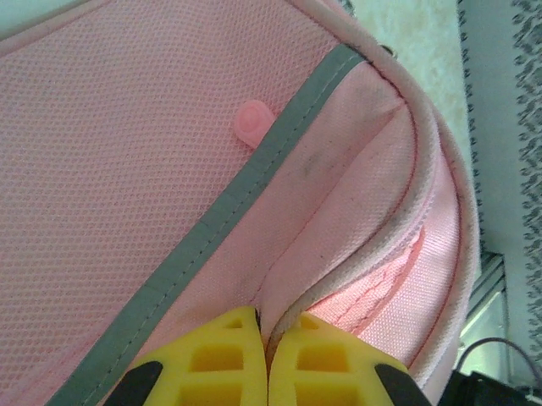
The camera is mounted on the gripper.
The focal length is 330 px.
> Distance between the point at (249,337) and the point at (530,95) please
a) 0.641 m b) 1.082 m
a)
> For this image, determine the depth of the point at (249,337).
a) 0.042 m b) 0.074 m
b)
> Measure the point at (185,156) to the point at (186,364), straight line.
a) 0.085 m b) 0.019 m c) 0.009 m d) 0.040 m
a)
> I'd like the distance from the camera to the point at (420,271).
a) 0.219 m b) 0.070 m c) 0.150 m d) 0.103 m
d)
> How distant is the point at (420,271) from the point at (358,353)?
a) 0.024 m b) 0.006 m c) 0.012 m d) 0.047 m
d)
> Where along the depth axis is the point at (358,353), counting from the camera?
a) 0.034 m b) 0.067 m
b)
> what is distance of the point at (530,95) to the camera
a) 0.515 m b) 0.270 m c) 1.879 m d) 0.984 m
a)
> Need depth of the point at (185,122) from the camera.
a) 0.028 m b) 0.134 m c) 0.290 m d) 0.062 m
b)
